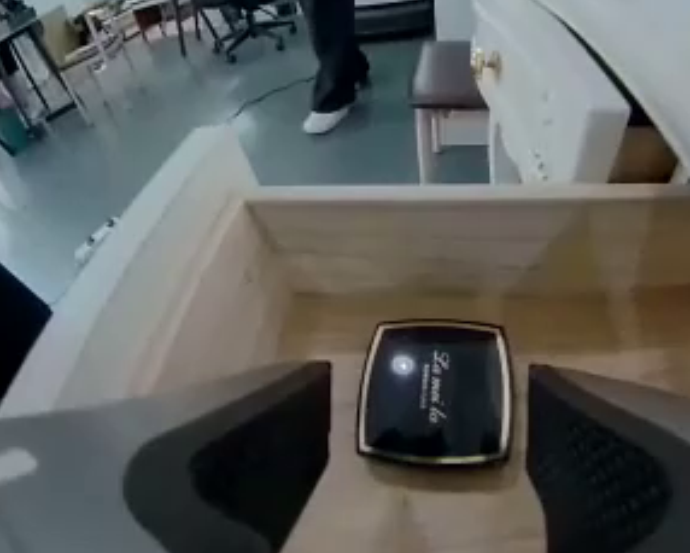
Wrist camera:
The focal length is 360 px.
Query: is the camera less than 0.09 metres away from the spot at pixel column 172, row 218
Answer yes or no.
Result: no
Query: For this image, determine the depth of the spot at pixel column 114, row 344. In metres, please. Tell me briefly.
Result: The spot at pixel column 114, row 344 lies at roughly 0.120 metres from the camera.
